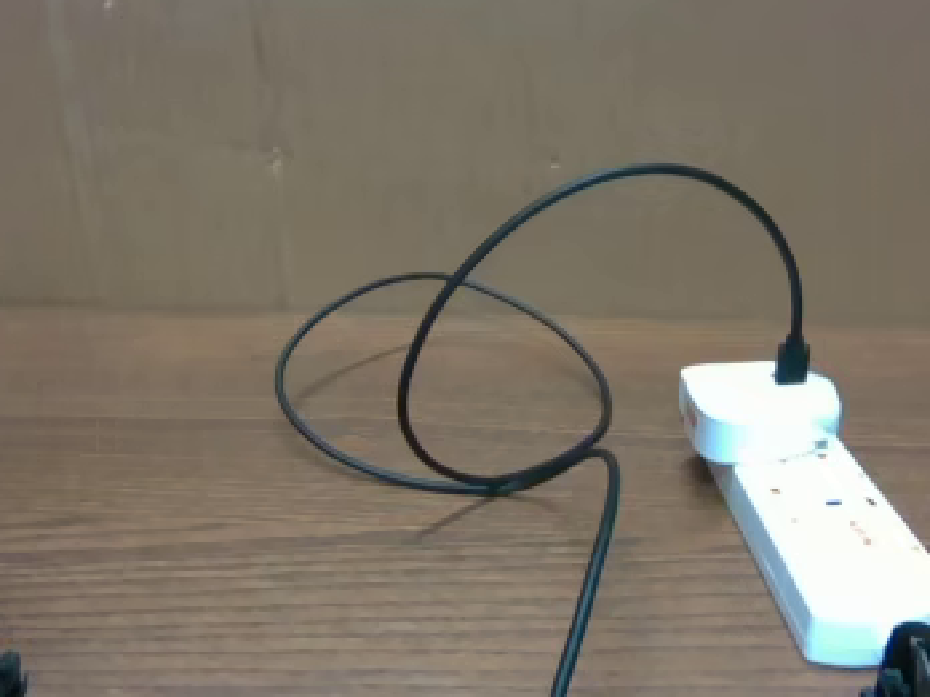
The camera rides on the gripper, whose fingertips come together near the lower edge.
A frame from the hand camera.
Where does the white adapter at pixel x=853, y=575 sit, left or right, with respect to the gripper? Right
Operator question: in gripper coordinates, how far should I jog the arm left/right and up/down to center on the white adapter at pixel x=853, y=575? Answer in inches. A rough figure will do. 6in to the right, then 6in down
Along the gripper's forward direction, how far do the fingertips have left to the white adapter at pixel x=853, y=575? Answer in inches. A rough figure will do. 8in
